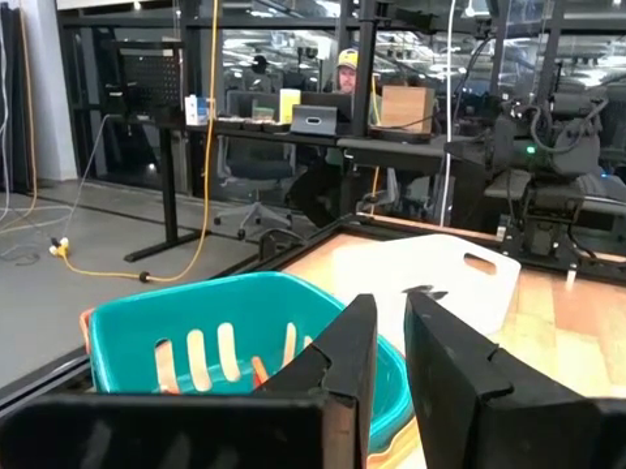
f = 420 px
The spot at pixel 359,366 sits 6.5 cm from the camera.
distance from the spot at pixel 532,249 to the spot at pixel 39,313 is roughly 242.2 cm
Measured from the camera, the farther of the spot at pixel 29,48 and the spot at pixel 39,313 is the spot at pixel 29,48.
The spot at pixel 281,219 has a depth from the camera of 317.8 cm.
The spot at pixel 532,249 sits 68.2 cm from the camera.
